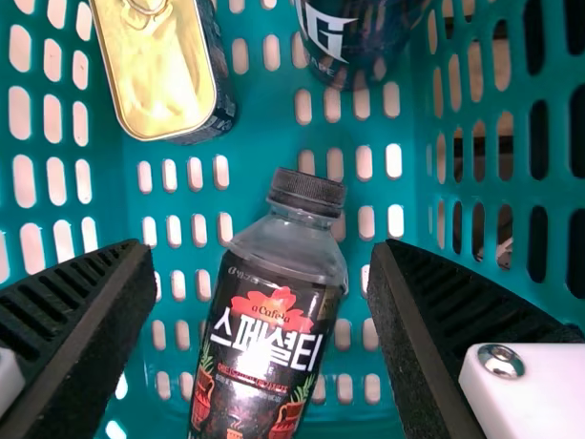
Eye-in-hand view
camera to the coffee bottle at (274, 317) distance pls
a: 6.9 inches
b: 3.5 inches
a: 6.9 inches
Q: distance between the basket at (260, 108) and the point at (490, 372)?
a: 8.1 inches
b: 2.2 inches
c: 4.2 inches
a: 8.1 inches
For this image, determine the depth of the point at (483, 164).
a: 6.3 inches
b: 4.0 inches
a: 6.3 inches
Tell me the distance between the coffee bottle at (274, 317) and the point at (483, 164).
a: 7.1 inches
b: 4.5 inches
b: 4.5 inches
